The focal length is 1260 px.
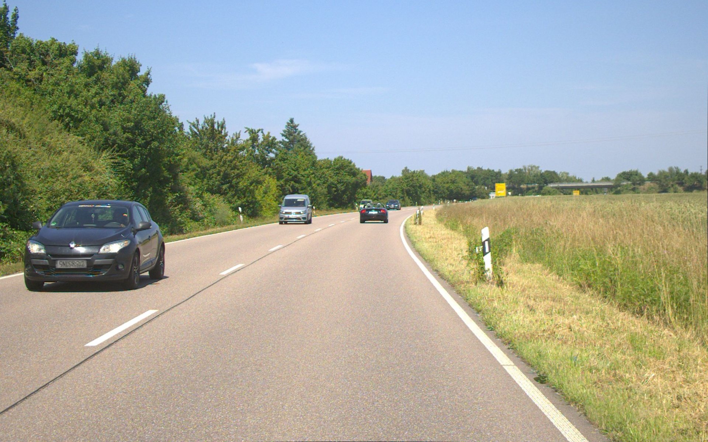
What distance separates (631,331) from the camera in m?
14.2

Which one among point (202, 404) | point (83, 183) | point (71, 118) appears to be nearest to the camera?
point (202, 404)

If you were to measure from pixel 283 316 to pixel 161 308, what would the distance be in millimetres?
1943

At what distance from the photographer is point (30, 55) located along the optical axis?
55439 mm

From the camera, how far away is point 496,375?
10.8m

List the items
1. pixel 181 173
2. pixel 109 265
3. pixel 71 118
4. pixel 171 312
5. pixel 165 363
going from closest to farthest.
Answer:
1. pixel 165 363
2. pixel 171 312
3. pixel 109 265
4. pixel 71 118
5. pixel 181 173

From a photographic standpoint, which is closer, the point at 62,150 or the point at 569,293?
the point at 569,293

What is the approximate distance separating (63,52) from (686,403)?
46.9m

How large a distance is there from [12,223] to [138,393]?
23649mm

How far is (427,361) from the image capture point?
38.3ft

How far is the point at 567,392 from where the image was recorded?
9.73 m

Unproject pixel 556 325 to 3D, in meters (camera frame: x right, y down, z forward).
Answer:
(2.24, 1.18, 13.78)

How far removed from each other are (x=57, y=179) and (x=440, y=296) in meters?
25.0

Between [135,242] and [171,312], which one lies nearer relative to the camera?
[171,312]

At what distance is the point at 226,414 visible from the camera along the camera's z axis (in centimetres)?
888

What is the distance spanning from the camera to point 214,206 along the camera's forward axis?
68566 millimetres

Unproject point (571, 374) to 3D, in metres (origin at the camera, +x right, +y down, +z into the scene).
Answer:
(1.76, 1.25, 10.13)

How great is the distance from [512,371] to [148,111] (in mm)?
44214

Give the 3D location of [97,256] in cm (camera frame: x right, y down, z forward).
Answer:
(-425, 66, 2114)

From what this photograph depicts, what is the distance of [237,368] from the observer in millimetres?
11119

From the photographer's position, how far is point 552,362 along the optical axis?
11.0m

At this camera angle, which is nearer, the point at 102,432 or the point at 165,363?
the point at 102,432

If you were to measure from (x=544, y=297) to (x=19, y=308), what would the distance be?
741 centimetres
